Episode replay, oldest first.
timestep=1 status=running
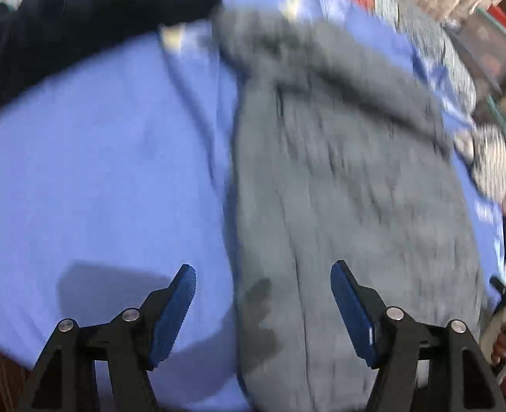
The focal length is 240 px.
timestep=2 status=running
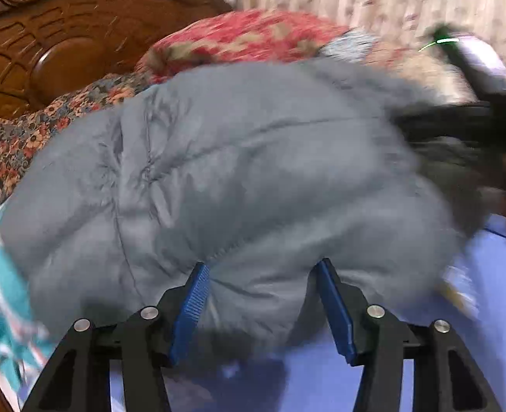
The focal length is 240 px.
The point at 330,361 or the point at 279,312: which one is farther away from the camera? the point at 330,361
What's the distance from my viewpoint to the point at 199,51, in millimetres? about 427 millimetres
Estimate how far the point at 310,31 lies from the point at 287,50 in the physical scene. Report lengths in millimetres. about 88 millimetres
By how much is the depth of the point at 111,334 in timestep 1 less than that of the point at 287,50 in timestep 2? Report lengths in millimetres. 399 millimetres
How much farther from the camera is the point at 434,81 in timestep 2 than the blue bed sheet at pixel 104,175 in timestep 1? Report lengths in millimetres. 172 millimetres
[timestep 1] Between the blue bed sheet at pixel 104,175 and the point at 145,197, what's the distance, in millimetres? about 50 millimetres
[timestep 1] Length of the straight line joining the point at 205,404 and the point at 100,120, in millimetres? about 299 millimetres
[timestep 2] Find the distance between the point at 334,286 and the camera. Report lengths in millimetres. about 94 millimetres
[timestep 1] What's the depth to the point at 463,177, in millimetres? about 419 millimetres
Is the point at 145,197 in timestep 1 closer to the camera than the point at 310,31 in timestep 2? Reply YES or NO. YES
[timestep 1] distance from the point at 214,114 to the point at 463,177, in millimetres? about 592 millimetres
